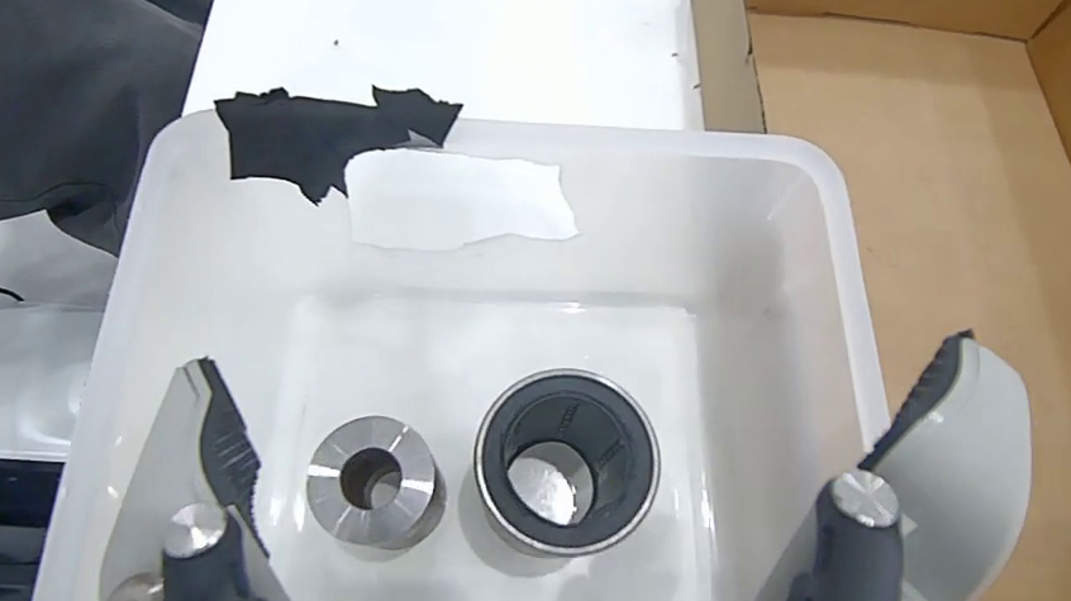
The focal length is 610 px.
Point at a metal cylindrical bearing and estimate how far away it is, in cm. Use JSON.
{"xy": [377, 491], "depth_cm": 18.9}
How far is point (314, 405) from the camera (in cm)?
23.9
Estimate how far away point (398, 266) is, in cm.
24.0
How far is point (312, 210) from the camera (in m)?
0.20
